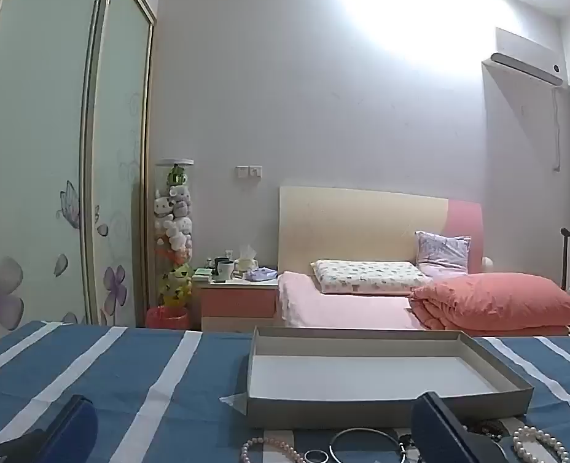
**Question:** Judge whether the surface at x=208, y=174 lies more than 3.7 m away from the camera.
**Answer:** No

**Question:** quick q: the surface at x=76, y=194 farther from cam than the surface at x=255, y=232?
**Answer:** No

**Question:** Which one is closer to the lens, the surface at x=158, y=237 or the surface at x=526, y=261, in this image?
**Answer:** The surface at x=158, y=237

**Question:** How far back from the lens is the surface at x=309, y=172?
**Answer:** 2.4 m

**Question:** i need the depth for the surface at x=220, y=164
**Answer:** 2.4 m

